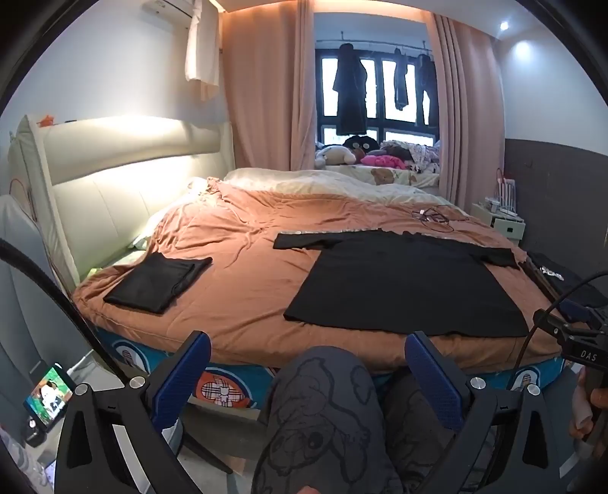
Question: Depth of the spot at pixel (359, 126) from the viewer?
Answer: 1.966 metres

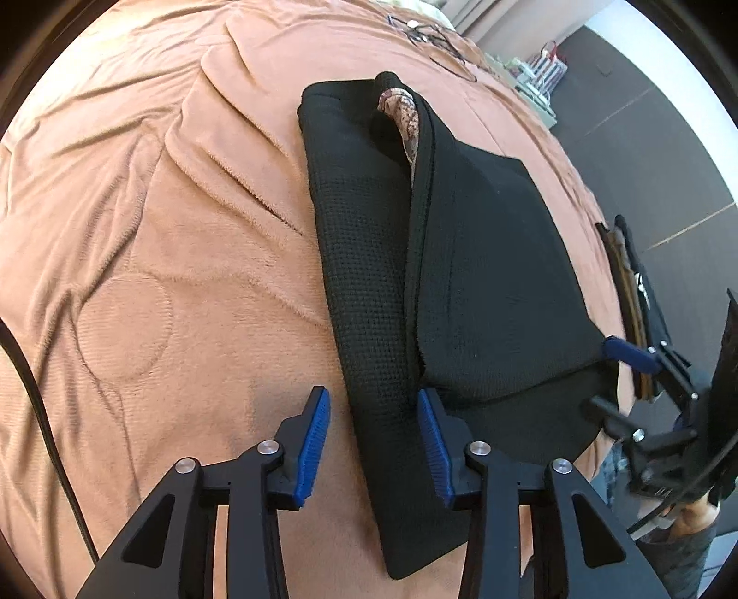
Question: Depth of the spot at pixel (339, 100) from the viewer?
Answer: 0.174 metres

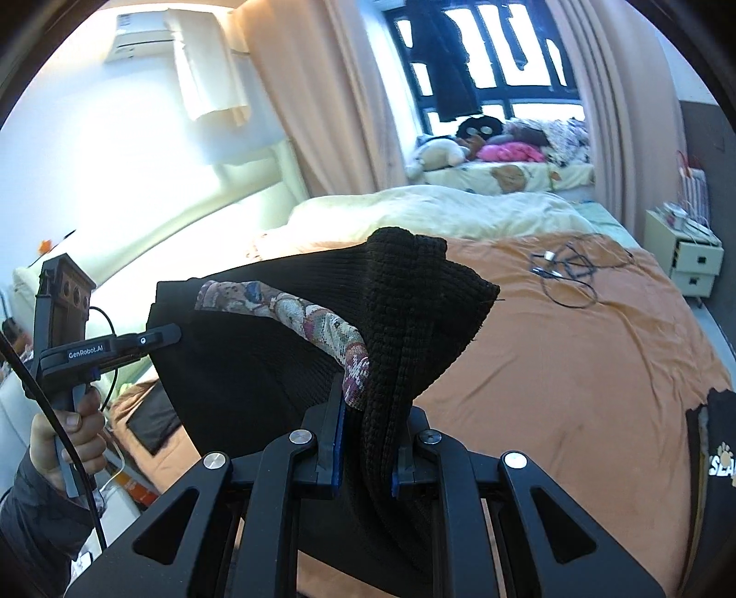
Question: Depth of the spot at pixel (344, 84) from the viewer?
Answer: 1.276 metres

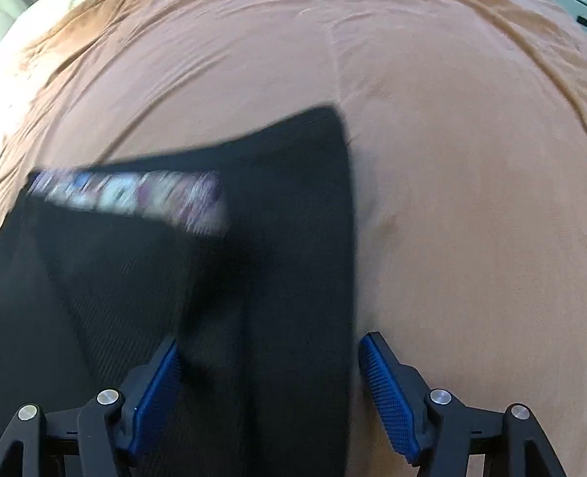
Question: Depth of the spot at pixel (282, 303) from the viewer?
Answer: 0.130 metres

